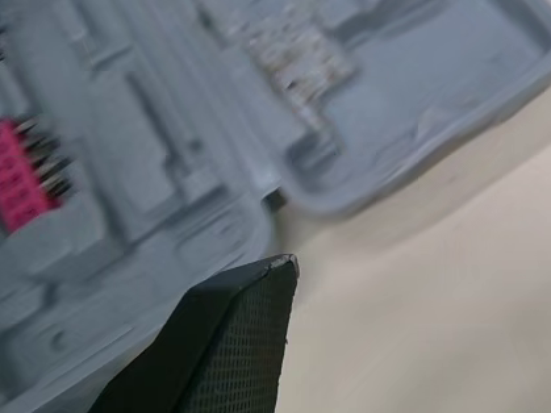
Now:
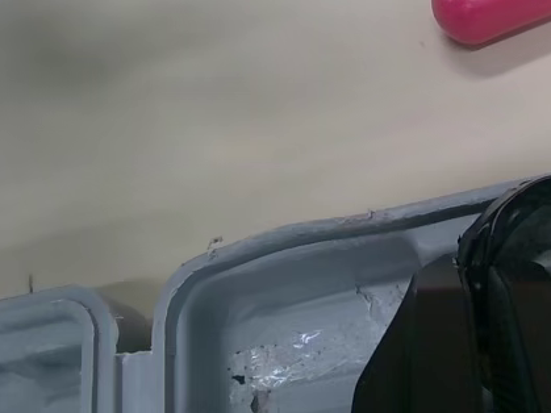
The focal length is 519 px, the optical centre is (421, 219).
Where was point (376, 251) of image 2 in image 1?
out of view
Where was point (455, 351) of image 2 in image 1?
on the gripper
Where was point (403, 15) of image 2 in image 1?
out of view
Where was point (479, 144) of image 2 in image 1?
out of view
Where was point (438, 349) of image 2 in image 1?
on the gripper
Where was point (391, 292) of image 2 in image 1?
out of view
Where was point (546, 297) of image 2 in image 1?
on the gripper
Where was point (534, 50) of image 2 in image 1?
out of view
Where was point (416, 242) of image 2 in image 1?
out of view
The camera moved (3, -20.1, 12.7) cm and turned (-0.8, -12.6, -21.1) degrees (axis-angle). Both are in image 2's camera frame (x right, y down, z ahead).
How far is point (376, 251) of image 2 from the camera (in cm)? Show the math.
In image 1: out of view, so can't triangulate
Estimated depth ≈ 12.3 cm
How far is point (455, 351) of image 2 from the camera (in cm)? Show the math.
In image 1: it moves with the camera, so can't triangulate
Estimated depth ≈ 6.8 cm
